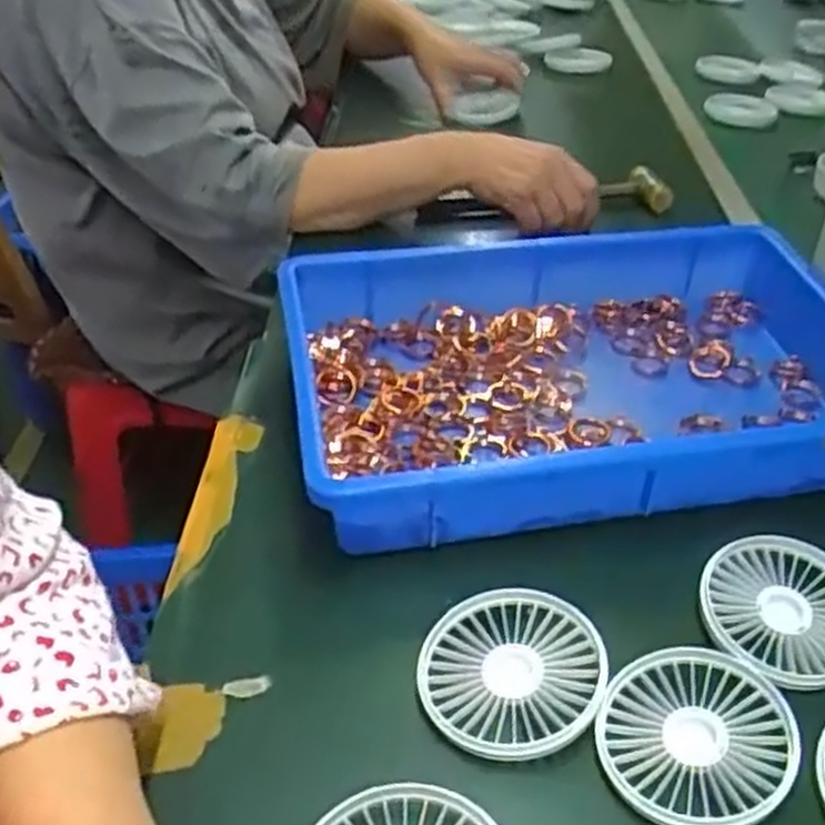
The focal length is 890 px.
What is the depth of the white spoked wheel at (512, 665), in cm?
42.9
